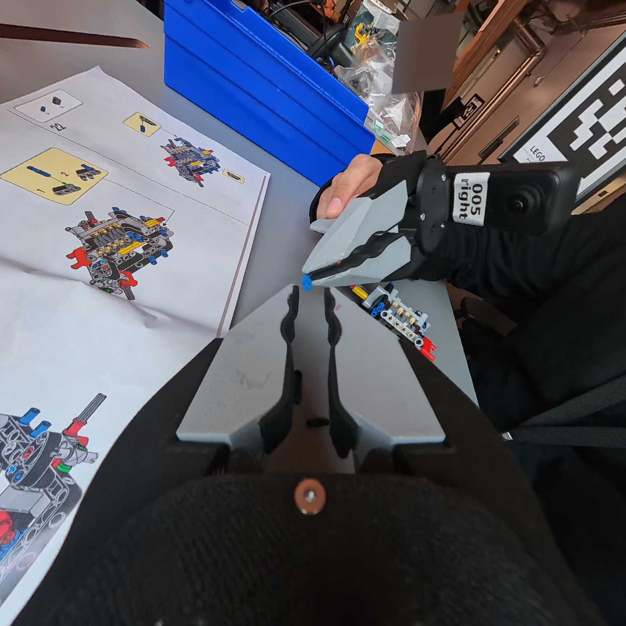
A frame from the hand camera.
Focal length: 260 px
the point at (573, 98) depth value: 56.1 cm
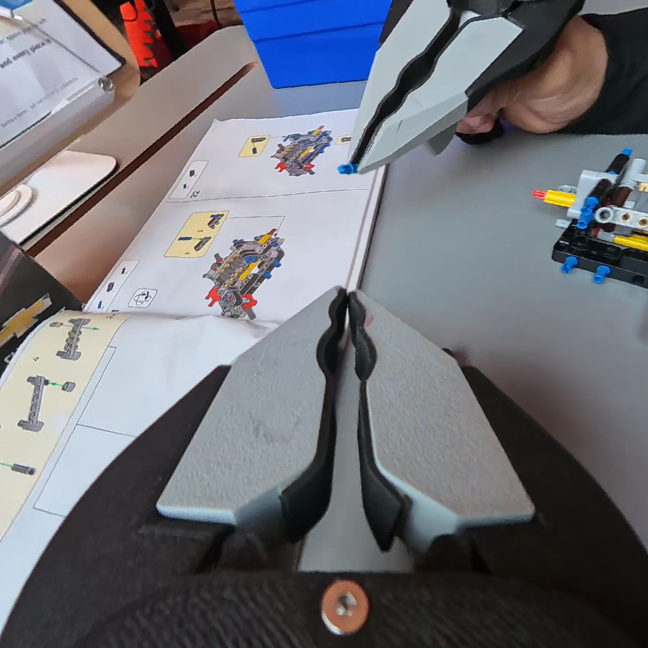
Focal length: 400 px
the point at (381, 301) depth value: 23.2 cm
